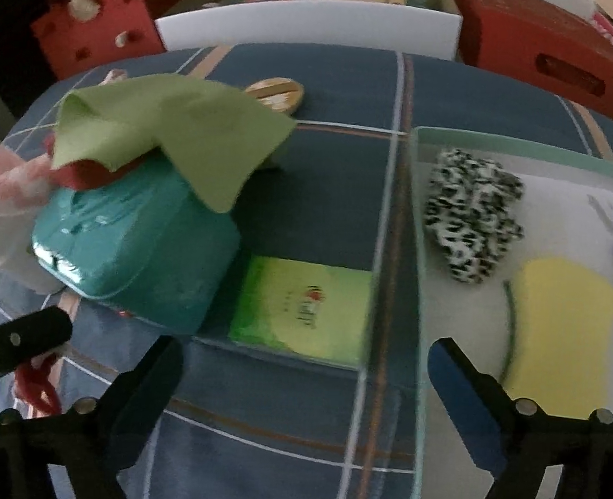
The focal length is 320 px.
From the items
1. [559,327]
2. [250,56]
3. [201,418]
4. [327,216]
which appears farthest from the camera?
[250,56]

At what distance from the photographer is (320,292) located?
0.15 metres

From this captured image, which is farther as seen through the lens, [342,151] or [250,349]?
[342,151]

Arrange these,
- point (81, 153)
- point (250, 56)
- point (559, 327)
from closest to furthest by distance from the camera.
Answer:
1. point (81, 153)
2. point (559, 327)
3. point (250, 56)

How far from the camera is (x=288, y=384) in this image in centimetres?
14.9

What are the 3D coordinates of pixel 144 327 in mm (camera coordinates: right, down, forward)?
(-95, 46, 169)

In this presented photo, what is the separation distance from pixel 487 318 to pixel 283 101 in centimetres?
20.2

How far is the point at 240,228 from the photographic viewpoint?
7.59 inches

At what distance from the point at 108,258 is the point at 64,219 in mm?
38

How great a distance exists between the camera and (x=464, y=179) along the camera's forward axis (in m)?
0.16

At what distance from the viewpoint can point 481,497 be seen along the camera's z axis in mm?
108

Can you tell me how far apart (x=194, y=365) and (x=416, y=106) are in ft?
0.81

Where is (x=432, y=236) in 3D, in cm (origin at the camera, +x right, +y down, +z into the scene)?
(7.2, -0.7, 17.3)

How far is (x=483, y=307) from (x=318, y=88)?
0.709 feet

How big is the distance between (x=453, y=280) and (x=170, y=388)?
0.15m

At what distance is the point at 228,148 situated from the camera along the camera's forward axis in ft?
0.44

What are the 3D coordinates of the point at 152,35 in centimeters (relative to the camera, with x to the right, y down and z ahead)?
(-22.4, -31.3, 35.3)

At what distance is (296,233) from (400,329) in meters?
0.08

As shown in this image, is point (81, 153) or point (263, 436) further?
point (263, 436)

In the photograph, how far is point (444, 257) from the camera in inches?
6.66

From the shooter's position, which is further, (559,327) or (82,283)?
(559,327)

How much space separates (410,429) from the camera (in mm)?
133

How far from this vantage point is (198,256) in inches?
5.52
